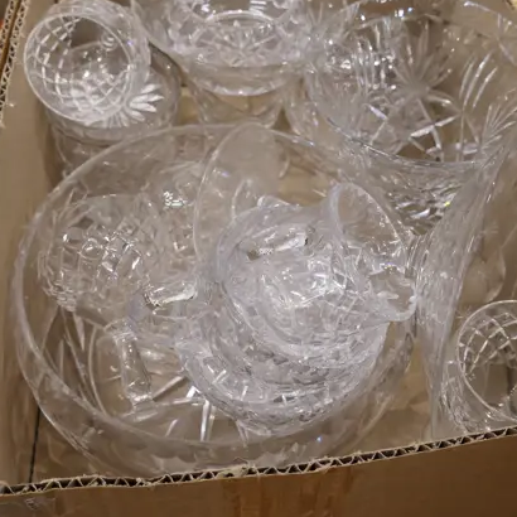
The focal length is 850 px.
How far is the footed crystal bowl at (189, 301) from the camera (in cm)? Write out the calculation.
Edge pixels: (12, 299), (414, 299)
True span ~ 24.5 cm
Span in the image = 414 - 12 = 402 px
Distance from the camera = focal length * true span / span in the image = 850 * 24.5 / 402 = 51.8 cm
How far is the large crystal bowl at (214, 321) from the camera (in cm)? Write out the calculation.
Edge pixels: (12, 299), (414, 299)
True span ~ 24.5 cm
Span in the image = 414 - 12 = 402 px
Distance from the camera = focal length * true span / span in the image = 850 * 24.5 / 402 = 51.8 cm
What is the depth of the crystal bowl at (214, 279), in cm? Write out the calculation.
Edge pixels: (13, 299), (415, 299)
True span ~ 24.5 cm
Span in the image = 415 - 13 = 402 px
Distance from the camera = focal length * true span / span in the image = 850 * 24.5 / 402 = 51.8 cm
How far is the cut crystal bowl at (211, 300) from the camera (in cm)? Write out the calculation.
Edge pixels: (12, 300), (412, 300)
True span ~ 24.4 cm
Span in the image = 412 - 12 = 400 px
Distance from the camera = focal length * true span / span in the image = 850 * 24.4 / 400 = 51.9 cm
